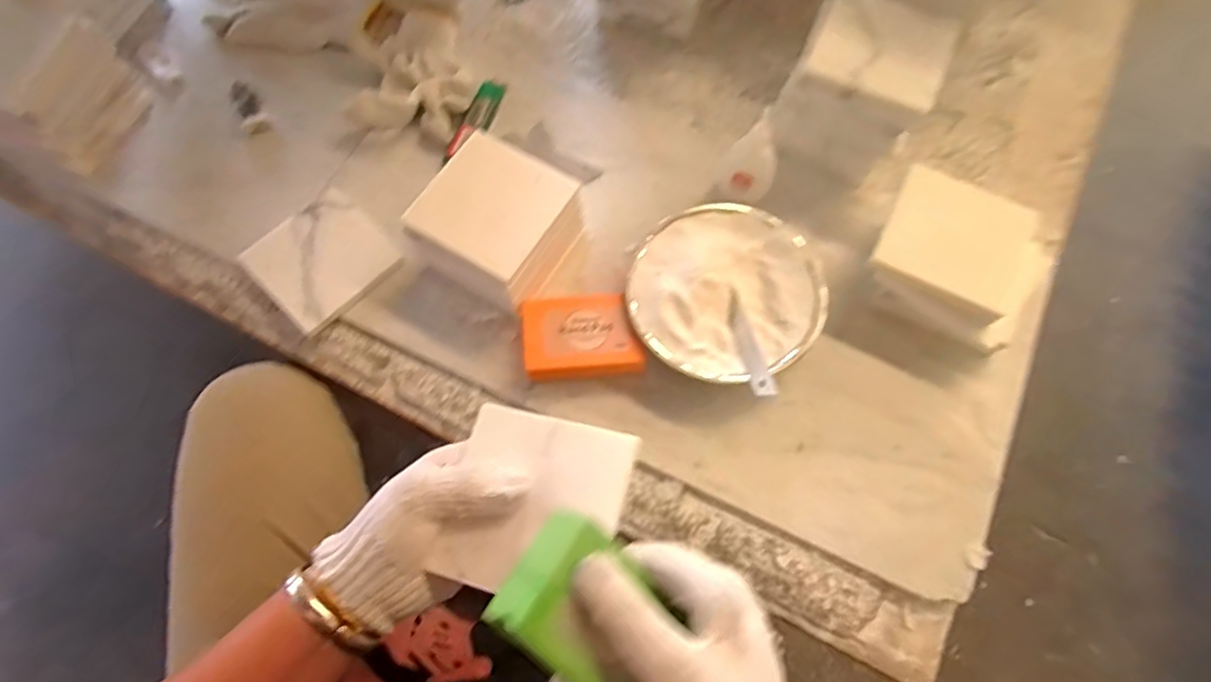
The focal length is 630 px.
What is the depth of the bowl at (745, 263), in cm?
50.7
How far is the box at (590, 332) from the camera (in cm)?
50.1
